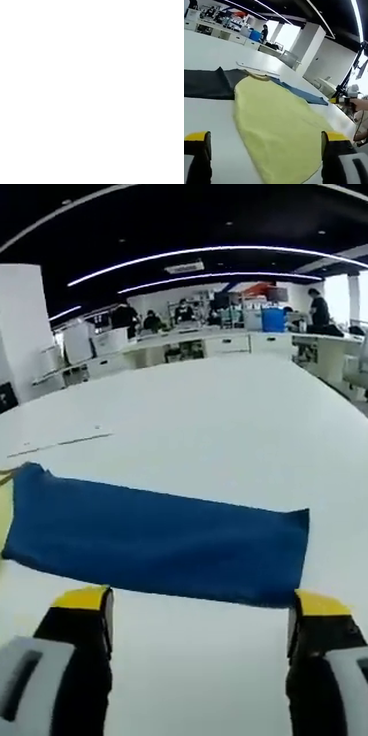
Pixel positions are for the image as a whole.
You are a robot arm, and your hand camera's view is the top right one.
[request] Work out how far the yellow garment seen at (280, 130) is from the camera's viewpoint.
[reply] 25.3cm.
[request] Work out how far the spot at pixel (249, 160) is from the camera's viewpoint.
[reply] 15.1cm.
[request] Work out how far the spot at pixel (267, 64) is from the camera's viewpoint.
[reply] 79.4cm.
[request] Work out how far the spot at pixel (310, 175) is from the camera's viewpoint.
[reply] 17.1cm.
